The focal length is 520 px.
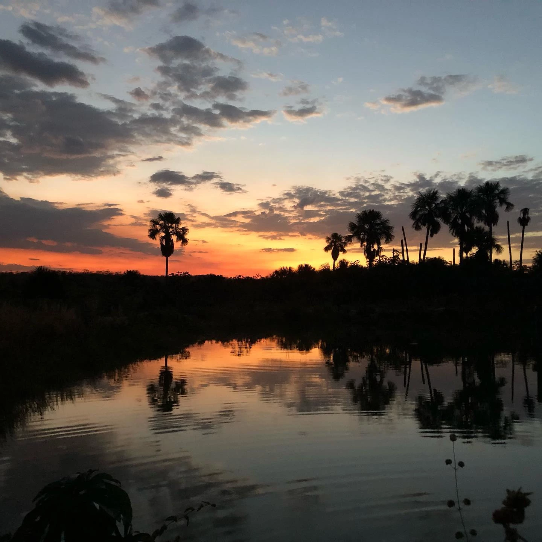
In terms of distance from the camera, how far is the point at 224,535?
5008mm

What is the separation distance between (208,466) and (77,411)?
4997mm

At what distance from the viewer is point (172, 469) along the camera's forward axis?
7.04 metres

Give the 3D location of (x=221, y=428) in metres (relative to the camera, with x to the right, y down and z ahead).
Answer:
(-0.91, 2.87, 9.41)

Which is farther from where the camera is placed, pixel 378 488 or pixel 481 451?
pixel 481 451

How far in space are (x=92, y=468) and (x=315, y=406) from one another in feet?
17.7

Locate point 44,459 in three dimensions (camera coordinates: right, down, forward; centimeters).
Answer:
(-333, 276, 761)

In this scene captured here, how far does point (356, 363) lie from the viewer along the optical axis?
18938mm

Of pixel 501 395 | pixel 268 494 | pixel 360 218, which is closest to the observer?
pixel 268 494

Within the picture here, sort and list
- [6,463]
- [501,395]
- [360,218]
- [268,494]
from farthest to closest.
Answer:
1. [360,218]
2. [501,395]
3. [6,463]
4. [268,494]

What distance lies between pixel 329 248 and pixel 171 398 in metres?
56.3

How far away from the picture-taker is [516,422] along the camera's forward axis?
9.61 meters

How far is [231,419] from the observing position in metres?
10.2

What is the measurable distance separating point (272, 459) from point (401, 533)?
2.80m

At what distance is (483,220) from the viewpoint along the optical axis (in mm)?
53500

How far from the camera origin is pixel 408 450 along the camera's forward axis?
7.79 m

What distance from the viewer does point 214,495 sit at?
607 cm

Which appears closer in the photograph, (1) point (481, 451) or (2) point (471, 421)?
(1) point (481, 451)

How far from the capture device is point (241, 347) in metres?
25.1

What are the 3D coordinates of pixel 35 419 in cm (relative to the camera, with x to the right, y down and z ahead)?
(-461, 292, 1016)

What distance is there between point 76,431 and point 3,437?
46.1 inches

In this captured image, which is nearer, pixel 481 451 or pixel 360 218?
pixel 481 451

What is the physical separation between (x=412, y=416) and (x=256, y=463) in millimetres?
4117
